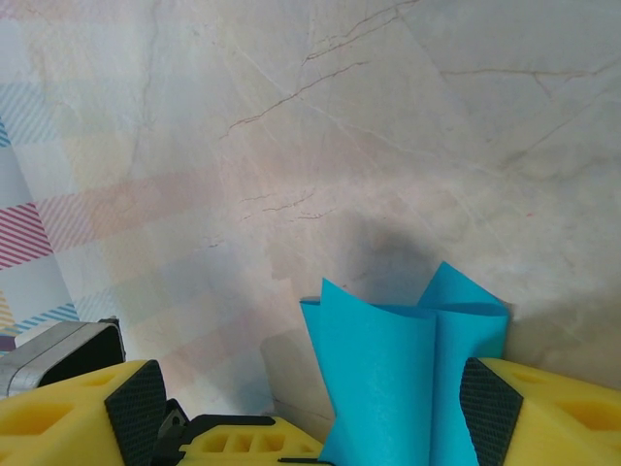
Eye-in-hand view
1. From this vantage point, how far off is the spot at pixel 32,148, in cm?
42.3 cm
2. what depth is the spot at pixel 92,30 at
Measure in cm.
19.8 cm
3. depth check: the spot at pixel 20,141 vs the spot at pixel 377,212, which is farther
the spot at pixel 20,141
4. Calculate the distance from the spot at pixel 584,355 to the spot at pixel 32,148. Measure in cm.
51.6 cm
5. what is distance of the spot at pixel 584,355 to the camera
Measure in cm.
7.6 cm
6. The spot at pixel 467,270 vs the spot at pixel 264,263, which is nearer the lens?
the spot at pixel 467,270
